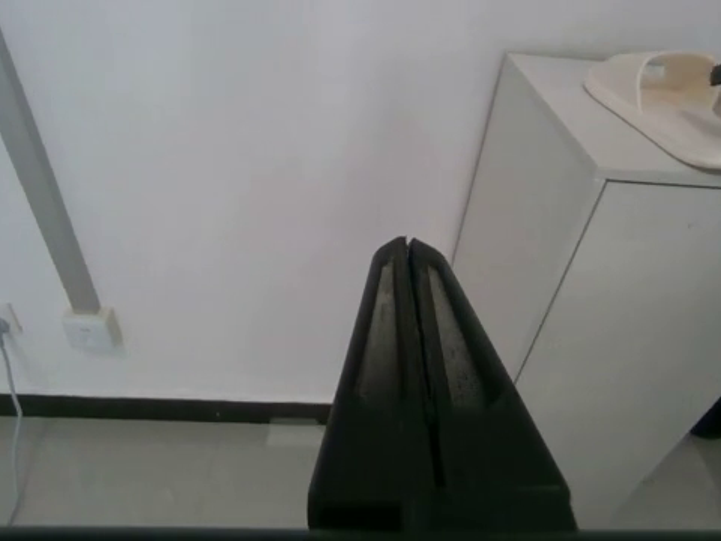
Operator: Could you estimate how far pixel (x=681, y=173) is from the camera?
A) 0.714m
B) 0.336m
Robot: B) 0.336m
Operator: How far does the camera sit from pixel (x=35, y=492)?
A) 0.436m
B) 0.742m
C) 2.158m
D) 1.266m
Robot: B) 0.742m
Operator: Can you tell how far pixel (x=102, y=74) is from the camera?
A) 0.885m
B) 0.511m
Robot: B) 0.511m
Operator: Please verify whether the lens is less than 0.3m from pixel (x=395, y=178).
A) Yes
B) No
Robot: B) No
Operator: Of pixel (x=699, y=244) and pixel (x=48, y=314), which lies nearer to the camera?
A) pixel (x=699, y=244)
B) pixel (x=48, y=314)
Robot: A) pixel (x=699, y=244)
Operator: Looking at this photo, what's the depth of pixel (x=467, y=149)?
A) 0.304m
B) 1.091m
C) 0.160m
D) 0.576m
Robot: D) 0.576m
